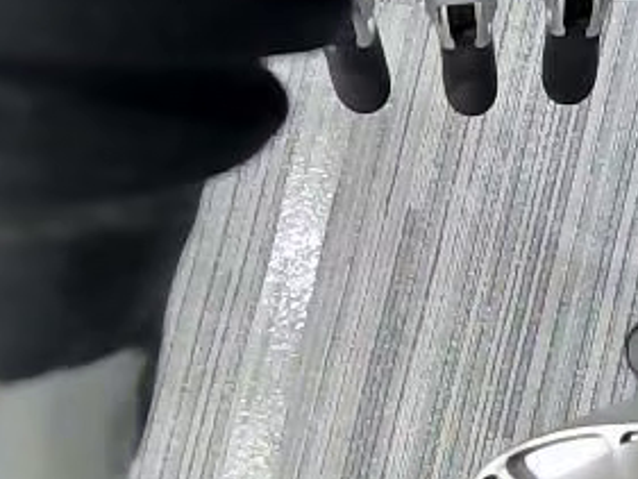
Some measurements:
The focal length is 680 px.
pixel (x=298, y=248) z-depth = 63.0 cm.
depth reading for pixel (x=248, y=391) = 64.2 cm.
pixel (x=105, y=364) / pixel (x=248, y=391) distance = 57.9 cm.
